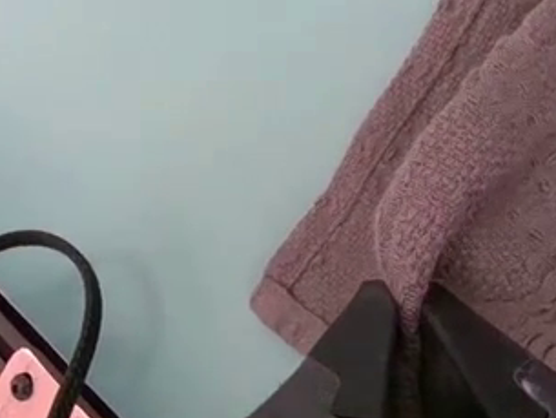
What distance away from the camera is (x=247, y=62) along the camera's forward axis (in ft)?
0.712

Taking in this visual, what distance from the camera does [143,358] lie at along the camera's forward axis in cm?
23.1

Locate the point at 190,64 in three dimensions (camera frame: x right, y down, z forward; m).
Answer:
(-0.032, -0.054, 0.228)

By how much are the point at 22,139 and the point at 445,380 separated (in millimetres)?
238

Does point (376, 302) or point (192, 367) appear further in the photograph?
point (192, 367)

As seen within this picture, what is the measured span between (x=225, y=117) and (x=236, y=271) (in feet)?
0.183

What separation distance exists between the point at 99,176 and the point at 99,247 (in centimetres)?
2.8

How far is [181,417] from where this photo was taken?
0.728 ft

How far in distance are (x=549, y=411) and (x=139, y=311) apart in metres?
0.193

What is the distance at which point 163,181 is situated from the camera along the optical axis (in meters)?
0.231

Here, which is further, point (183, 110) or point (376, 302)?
point (183, 110)

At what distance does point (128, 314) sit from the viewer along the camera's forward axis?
0.772 feet

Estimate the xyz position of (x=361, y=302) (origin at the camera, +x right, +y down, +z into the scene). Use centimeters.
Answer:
(1.4, 1.5, 9.6)

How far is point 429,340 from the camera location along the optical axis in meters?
0.084

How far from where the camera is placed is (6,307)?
218mm

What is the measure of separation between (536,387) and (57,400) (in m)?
0.160

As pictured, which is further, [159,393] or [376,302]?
[159,393]

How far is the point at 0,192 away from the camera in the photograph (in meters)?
0.272

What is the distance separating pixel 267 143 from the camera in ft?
0.690

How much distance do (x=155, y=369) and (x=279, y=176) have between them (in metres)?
0.088

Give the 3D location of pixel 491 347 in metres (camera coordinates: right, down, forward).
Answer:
(0.028, 0.018, 0.075)
